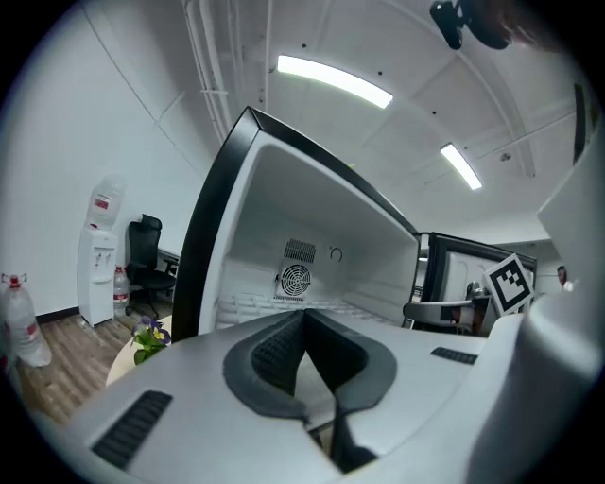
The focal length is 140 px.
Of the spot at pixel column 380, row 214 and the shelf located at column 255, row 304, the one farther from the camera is the shelf located at column 255, row 304.
